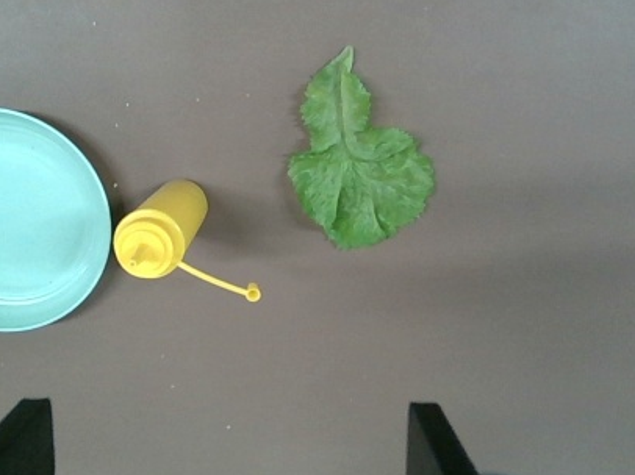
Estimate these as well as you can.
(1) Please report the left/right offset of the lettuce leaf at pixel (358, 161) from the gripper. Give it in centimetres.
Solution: 8.5 to the right
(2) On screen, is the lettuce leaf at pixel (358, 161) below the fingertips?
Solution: no
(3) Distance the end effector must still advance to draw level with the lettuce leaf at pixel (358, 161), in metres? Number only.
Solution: 0.365
